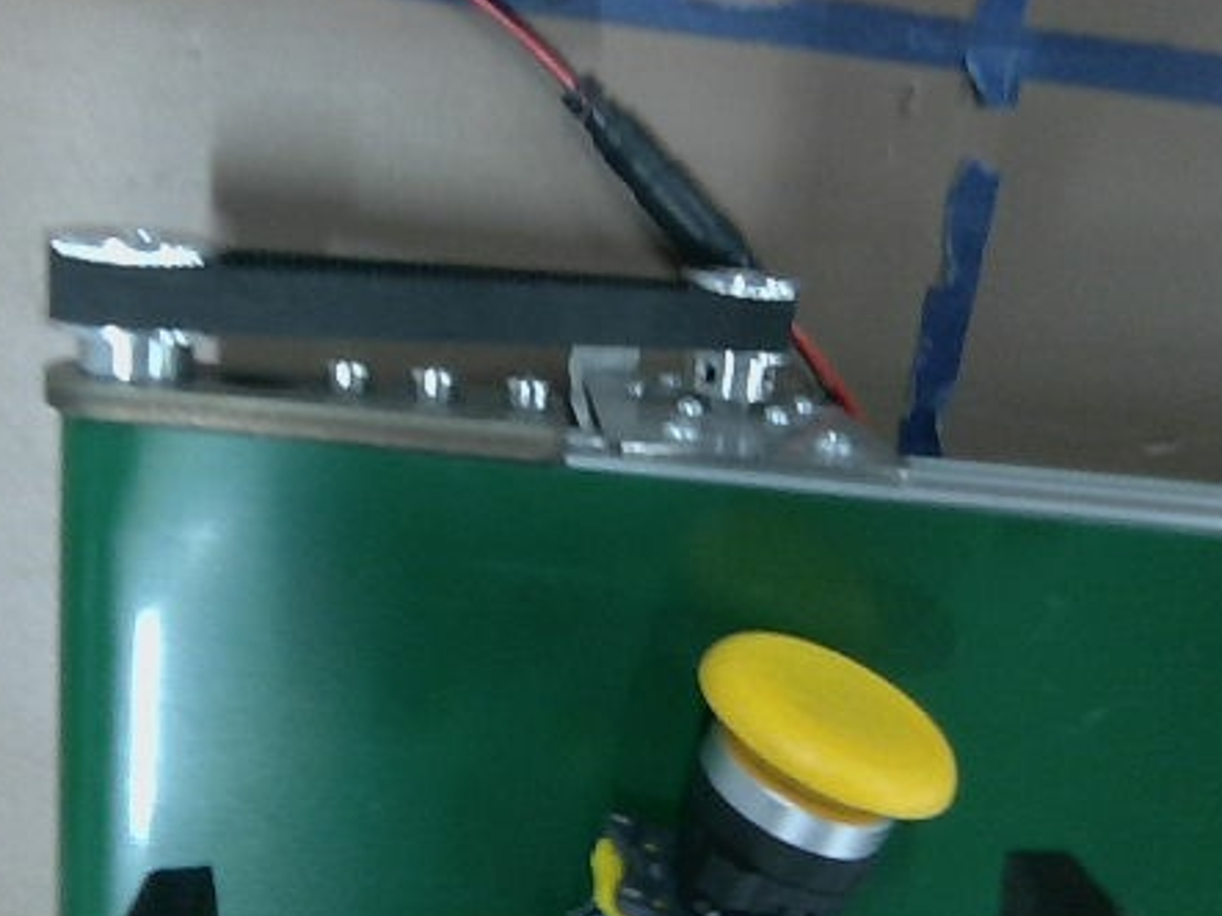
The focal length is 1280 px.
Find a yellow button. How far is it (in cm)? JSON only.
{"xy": [831, 729], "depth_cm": 19.0}
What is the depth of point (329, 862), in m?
0.214
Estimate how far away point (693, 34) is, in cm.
25.2
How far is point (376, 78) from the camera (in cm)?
25.4
